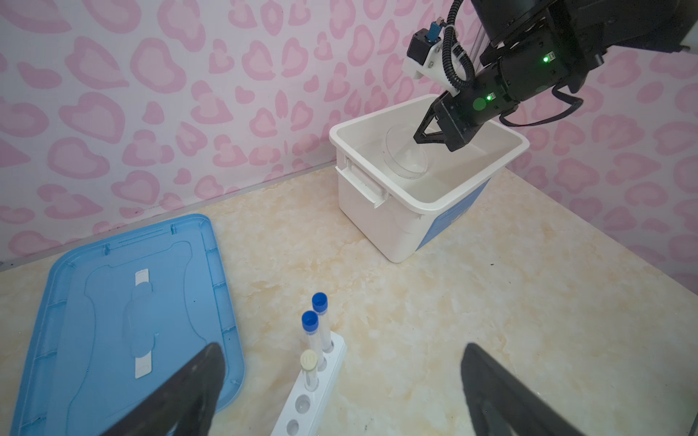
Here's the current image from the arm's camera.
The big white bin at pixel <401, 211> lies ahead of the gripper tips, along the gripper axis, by 0.267 m.
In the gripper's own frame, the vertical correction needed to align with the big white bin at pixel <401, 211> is 0.068 m down.
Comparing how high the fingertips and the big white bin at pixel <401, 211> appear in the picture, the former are lower.
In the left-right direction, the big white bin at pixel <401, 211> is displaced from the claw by 0.096 m to the right.
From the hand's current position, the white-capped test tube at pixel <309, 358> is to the left.
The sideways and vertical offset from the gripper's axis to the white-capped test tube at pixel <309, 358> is 0.024 m to the left and 0.106 m down.
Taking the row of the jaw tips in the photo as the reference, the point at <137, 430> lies below it.
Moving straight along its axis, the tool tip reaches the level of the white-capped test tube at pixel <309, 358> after 0.075 m.
